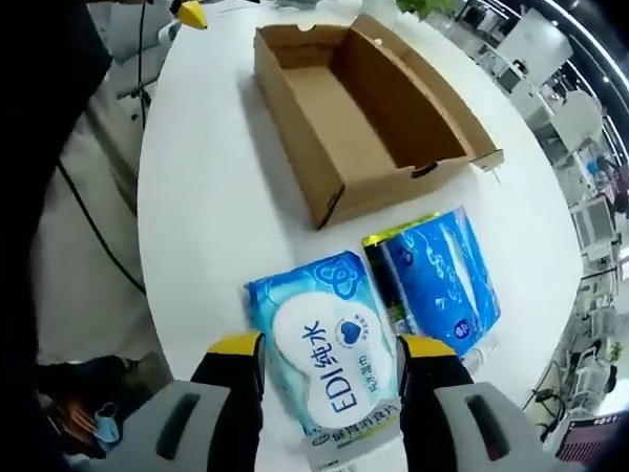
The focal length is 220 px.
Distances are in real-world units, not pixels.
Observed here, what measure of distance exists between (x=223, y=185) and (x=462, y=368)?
0.815 feet

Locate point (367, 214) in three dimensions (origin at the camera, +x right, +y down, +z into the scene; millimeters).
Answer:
(57, -23, 234)

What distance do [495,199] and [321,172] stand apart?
0.338 metres

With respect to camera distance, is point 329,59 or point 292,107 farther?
point 329,59

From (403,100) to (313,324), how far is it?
0.267 m

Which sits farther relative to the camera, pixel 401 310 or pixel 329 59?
pixel 329 59

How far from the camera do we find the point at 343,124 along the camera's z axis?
267mm

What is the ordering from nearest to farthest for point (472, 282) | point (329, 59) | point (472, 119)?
point (472, 282)
point (472, 119)
point (329, 59)

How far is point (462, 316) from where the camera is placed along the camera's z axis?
154 millimetres

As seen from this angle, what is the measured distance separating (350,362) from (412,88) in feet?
0.948

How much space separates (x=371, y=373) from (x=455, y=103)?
0.409 metres

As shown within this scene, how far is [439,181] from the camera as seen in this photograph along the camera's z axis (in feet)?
0.681

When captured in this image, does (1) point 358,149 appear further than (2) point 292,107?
Yes

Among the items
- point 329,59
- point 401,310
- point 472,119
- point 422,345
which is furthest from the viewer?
point 329,59

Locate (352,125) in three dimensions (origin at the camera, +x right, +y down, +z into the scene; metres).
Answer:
(0.050, -0.150, 0.269)

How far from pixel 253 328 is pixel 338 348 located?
3.47 inches

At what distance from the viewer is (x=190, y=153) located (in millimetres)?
225

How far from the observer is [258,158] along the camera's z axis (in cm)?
23.6

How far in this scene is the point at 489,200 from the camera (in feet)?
0.938

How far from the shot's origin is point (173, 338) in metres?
0.168

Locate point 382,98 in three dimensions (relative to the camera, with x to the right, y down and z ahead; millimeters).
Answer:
(91, -190, 250)

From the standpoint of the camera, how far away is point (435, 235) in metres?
0.175

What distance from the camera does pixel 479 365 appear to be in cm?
17.5
